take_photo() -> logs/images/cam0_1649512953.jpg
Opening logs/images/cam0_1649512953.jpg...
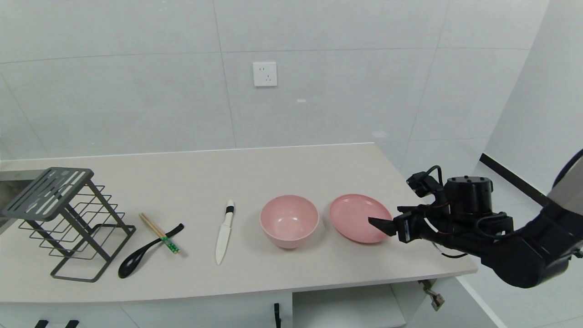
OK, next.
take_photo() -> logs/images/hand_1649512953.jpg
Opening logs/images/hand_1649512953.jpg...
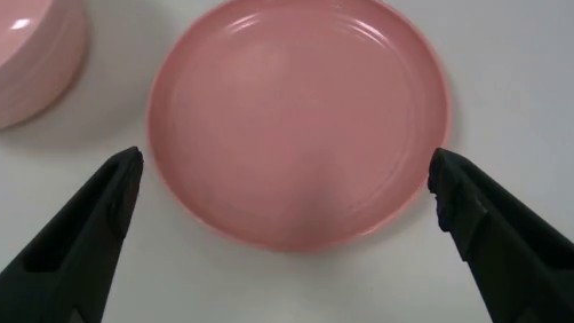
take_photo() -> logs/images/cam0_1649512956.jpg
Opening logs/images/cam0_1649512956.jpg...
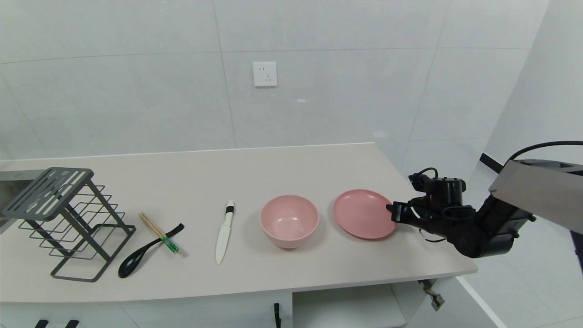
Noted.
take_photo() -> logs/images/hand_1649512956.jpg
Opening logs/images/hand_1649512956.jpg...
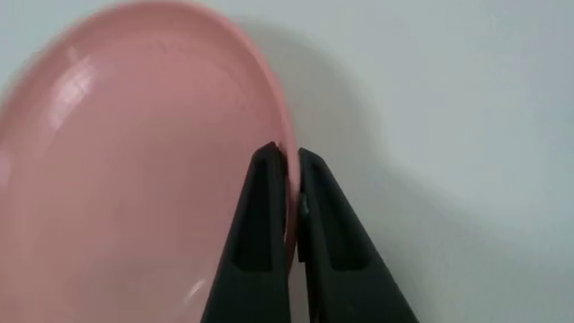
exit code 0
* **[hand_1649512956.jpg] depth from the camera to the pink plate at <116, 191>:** 6.4 inches.
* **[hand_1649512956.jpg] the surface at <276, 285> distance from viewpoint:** 2.9 inches.
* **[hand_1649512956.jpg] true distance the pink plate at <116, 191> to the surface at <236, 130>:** 2.6 inches.
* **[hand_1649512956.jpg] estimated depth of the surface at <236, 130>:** 5.6 inches.
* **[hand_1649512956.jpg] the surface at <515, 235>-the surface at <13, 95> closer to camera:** The surface at <515, 235>.
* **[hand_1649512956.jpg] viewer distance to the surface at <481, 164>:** 5.0 inches.
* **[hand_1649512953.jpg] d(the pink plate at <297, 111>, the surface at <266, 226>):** 2.9 inches.
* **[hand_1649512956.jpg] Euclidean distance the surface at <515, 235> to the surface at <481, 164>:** 1.0 inches.
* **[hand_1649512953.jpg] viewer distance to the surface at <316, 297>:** 7.5 inches.
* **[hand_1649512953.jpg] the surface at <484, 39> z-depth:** 9.6 inches.
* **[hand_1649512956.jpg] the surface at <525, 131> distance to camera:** 5.0 inches.
